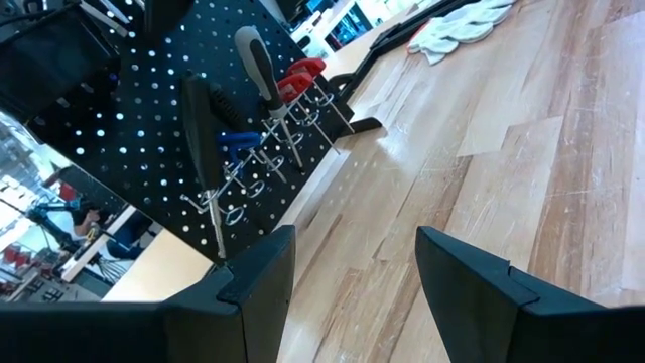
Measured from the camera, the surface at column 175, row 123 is 36.6cm away.
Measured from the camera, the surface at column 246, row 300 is 6.2cm away.
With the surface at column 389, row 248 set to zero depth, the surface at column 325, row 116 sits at 16.7cm.
